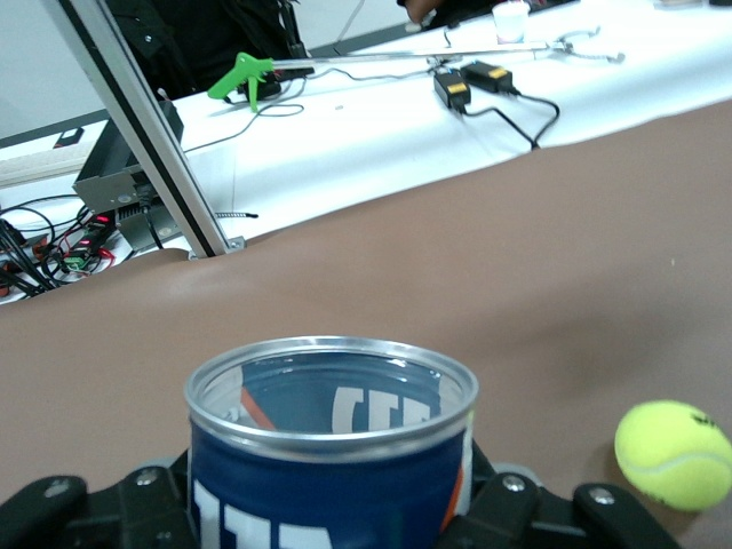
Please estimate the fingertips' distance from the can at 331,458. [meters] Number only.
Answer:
0.087
